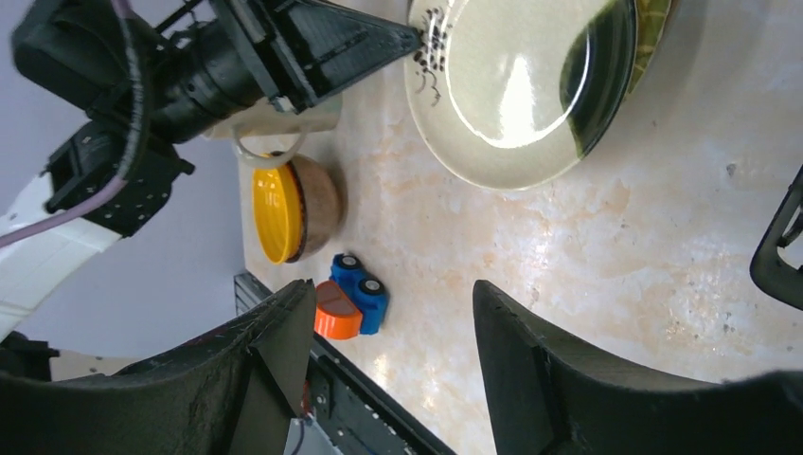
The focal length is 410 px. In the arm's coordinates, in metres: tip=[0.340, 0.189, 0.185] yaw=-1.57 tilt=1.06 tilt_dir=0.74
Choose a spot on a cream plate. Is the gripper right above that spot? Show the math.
Cream plate: at (486, 71)
Spot straight below the gripper: (603, 234)
Error right in the picture ≈ -0.066 m
Error up in the picture ≈ 0.103 m
Picture right, in the arm's axes = (cos(yaw), sin(yaw)) = (cos(-1.57), sin(-1.57)) = (0.001, -1.000)
Picture up, in the arm's axes = (-sin(yaw), cos(yaw)) = (1.000, 0.001)
Move = error right × picture right + error up × picture up = -0.066 × (0.001, -1.000) + 0.103 × (1.000, 0.001) = (0.103, 0.066) m
Target = tip + move = (0.340, 0.189) + (0.103, 0.066) = (0.443, 0.255) m
Length of the move = √(0.103² + 0.066²) = 0.122 m
Lined up (within 0.02 m)? 0.122 ≥ 0.02, so no
